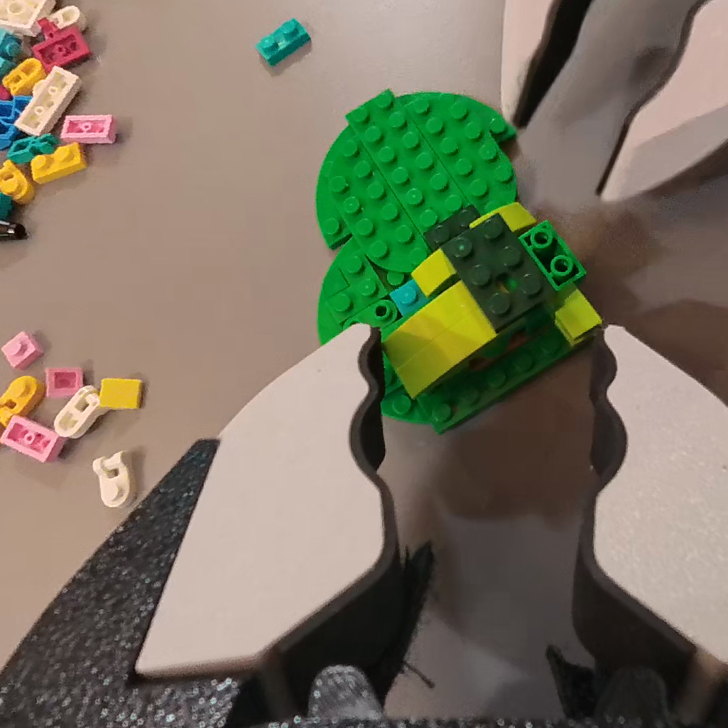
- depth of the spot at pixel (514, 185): 15.4 cm.
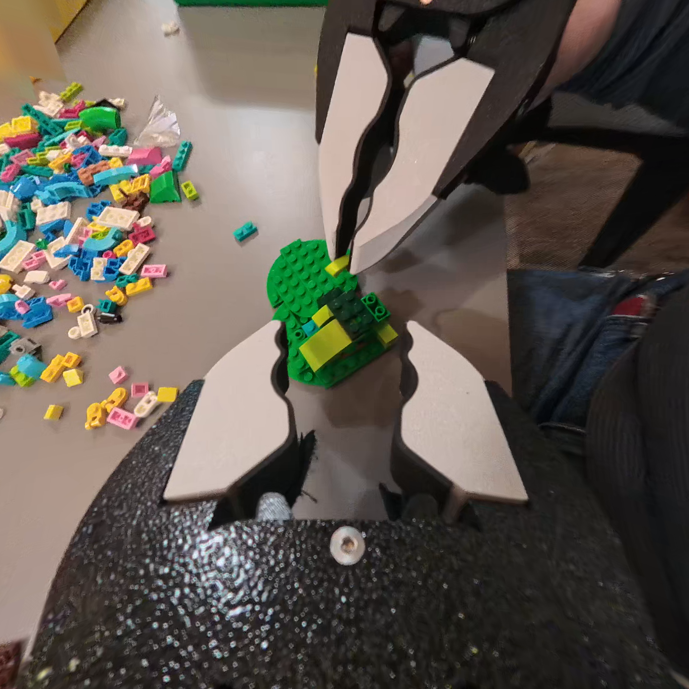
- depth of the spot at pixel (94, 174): 22.9 cm.
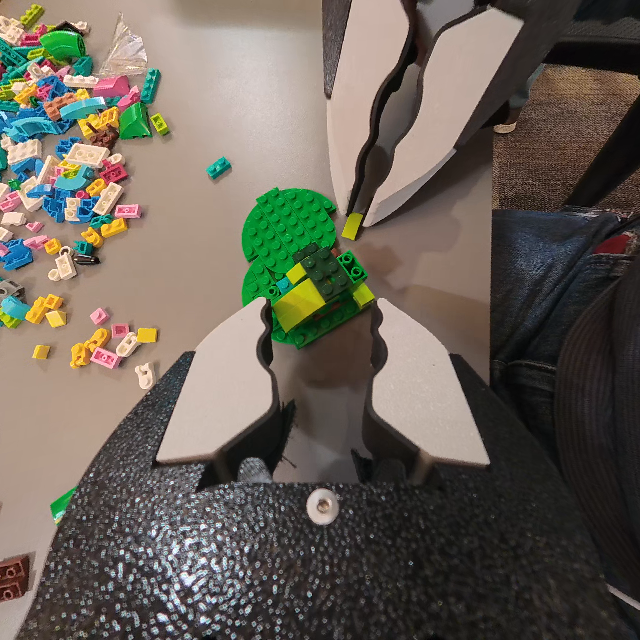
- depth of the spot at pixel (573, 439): 18.4 cm.
